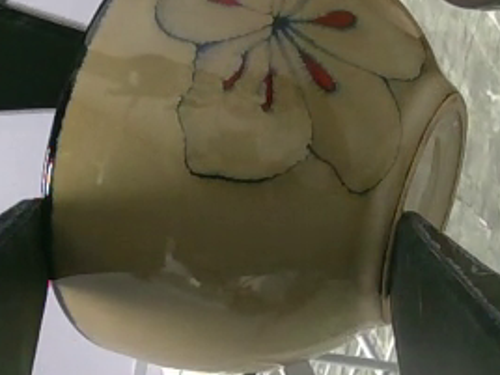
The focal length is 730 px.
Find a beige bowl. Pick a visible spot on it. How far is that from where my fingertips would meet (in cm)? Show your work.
Where the fingertips would meet: at (223, 222), depth ~ 14.9 cm
Beige bowl: at (262, 111), depth ~ 13.0 cm
Ahead = object depth - fingertip depth = 13.0 - 14.9 = -1.9 cm
Right of the fingertips ~ 0.8 cm
Down from the fingertips ~ -2.2 cm
Distance = sqrt(ahead**2 + right**2 + down**2) = sqrt((-1.9)**2 + 0.8**2 + (-2.2)**2) = 3.0 cm
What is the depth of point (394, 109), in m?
0.14
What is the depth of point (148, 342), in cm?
14.3
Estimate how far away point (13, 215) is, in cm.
13.4
